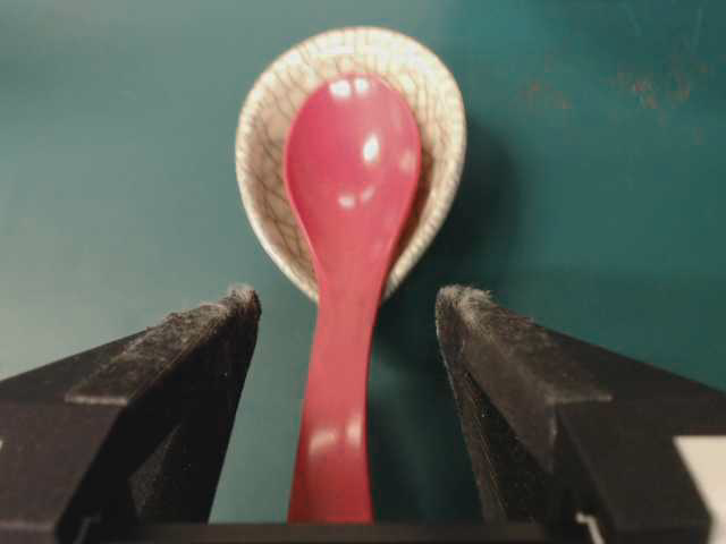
nearer the camera? the surface at (76, 47) or the surface at (462, 257)
1: the surface at (462, 257) 2: the surface at (76, 47)
1
nearer the camera? the surface at (666, 68) or the surface at (579, 286)
1: the surface at (666, 68) 2: the surface at (579, 286)
2
The spoon near (352, 170) closer than 10 centimetres to the lens?
1: Yes 2: No
2
Report the depth value at the surface at (606, 221).
1: 65 centimetres 2: 37 centimetres 3: 21 centimetres
3
How far is the surface at (444, 122) from where the picture was taken?
1: 141 centimetres 2: 74 centimetres 3: 39 centimetres 4: 20 centimetres
4
